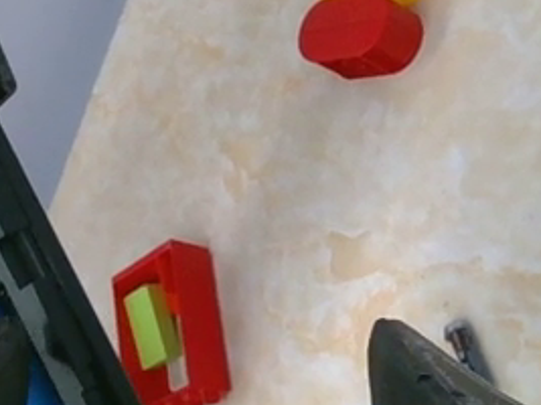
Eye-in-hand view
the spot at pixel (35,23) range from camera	73.3 centimetres
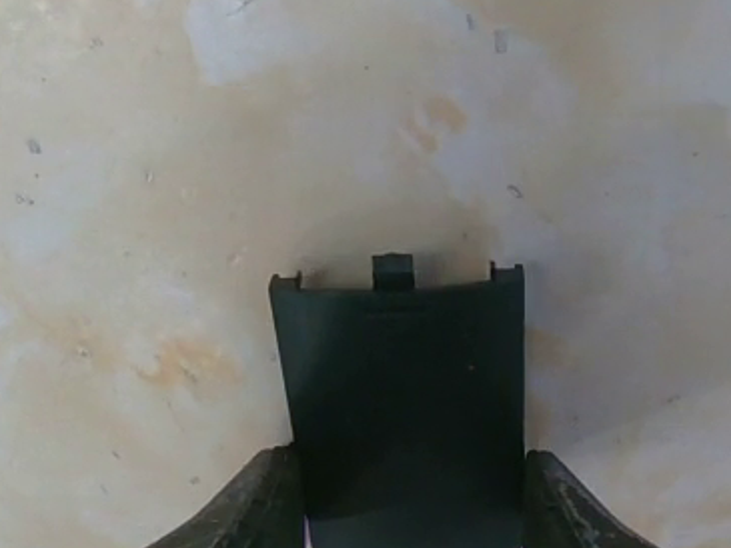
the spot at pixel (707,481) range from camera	15.5 centimetres
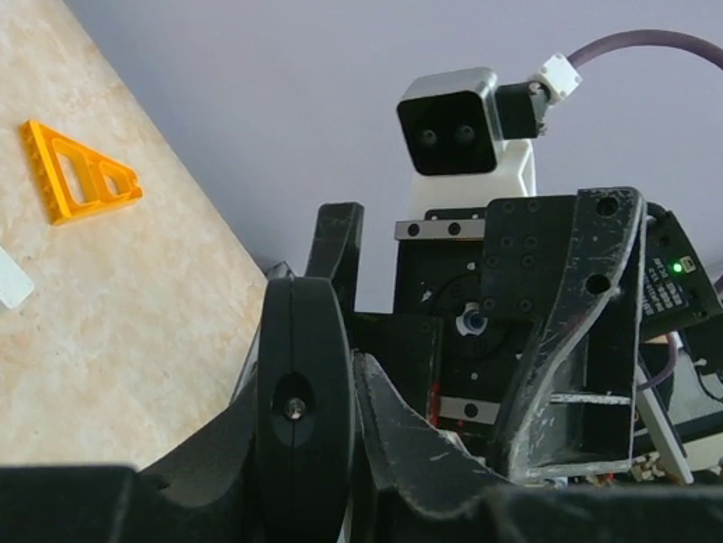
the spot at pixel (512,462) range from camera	16.3 centimetres
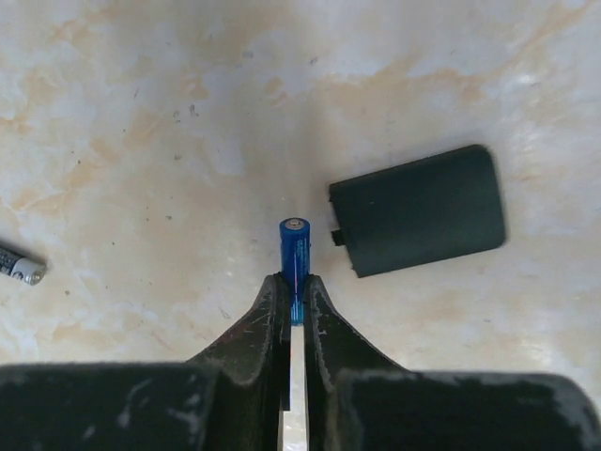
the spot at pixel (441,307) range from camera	16.2 centimetres
